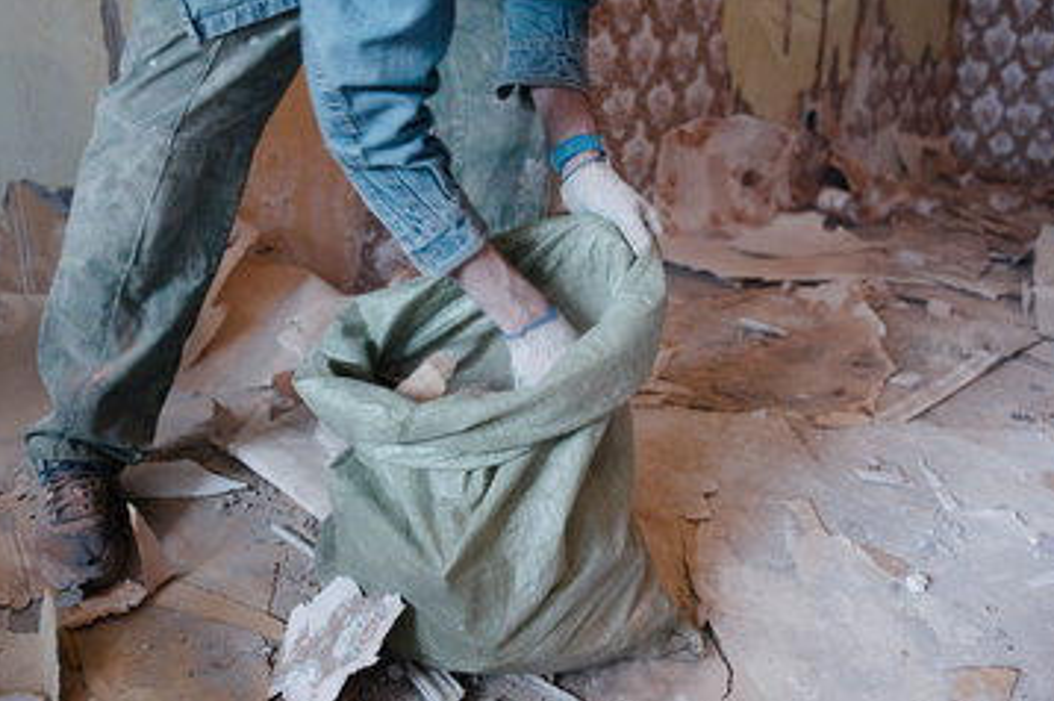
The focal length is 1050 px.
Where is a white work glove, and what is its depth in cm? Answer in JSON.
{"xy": [610, 201], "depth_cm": 148.1}
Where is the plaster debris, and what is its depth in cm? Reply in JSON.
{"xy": [331, 643], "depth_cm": 132.5}
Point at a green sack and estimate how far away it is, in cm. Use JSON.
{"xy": [501, 466], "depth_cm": 118.8}
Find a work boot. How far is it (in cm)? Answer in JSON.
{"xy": [80, 525], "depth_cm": 151.8}
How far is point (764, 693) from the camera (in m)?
1.361
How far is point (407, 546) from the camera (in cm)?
123.8
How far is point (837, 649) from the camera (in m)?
1.437
